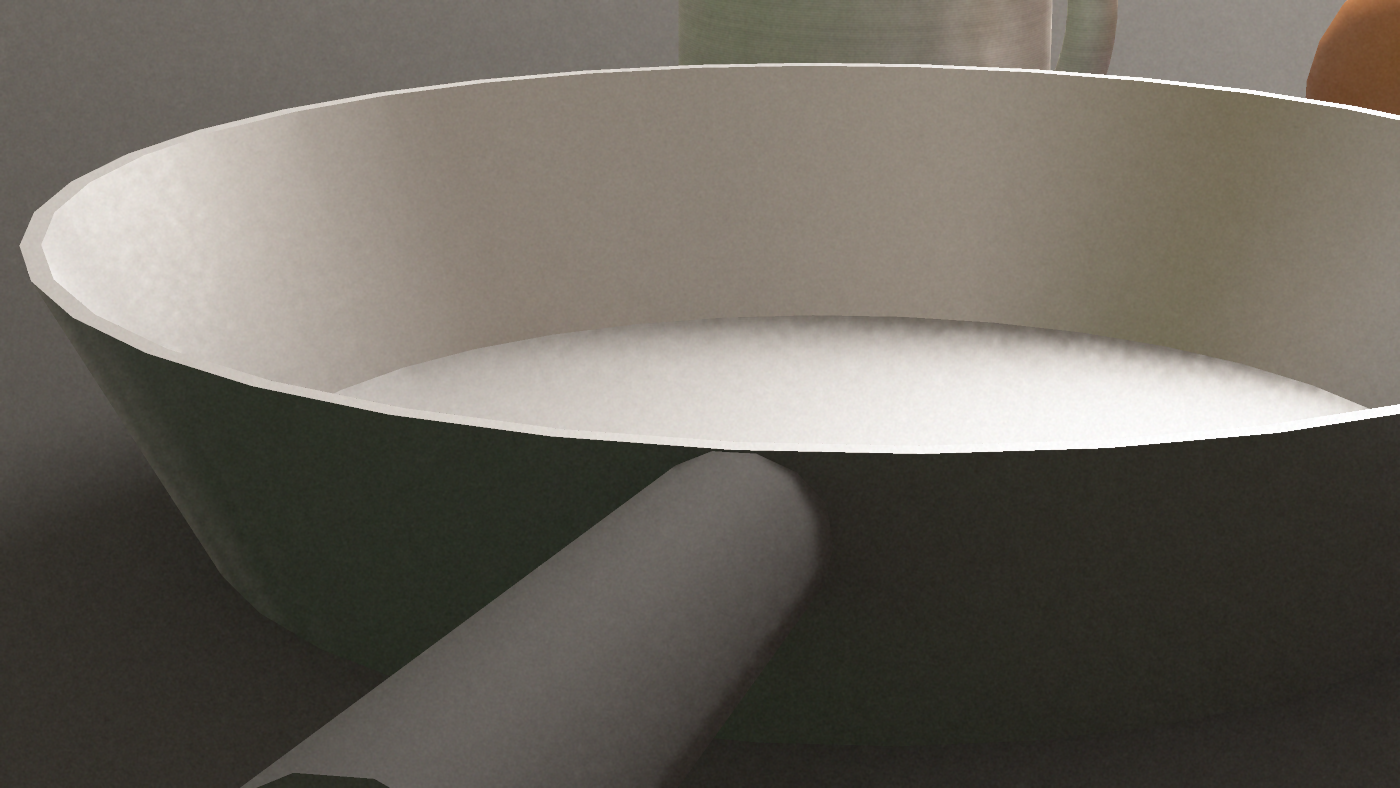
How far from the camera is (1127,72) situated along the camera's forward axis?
2.661 feet

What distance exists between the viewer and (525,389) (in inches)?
20.24

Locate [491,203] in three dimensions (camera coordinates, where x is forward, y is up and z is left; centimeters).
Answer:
(54.8, 3.4, 3.7)

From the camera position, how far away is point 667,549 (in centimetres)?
27.8

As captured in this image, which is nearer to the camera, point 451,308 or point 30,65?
point 451,308

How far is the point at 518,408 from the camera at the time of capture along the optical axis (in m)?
0.504

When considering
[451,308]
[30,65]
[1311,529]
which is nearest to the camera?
[1311,529]

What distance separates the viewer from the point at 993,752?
1.240 feet

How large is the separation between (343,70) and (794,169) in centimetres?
27.4

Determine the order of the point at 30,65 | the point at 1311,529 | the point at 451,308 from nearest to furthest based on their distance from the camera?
1. the point at 1311,529
2. the point at 451,308
3. the point at 30,65

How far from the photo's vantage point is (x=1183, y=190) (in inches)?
21.53

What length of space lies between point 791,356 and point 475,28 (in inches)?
14.32

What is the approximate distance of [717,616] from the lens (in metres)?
0.272

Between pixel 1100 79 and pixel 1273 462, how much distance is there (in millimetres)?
215

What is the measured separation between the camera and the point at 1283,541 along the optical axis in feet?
1.208

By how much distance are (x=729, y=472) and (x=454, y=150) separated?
0.755ft

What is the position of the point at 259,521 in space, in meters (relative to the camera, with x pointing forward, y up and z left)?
(0.396, -0.016, 0.056)

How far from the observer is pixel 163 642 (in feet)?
1.357

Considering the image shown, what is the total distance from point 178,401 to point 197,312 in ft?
0.337

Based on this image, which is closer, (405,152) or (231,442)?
(231,442)

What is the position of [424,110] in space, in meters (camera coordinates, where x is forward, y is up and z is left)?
(0.547, 0.050, 0.048)

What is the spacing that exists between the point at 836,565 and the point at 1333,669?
78mm

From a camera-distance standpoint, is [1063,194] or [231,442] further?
[1063,194]
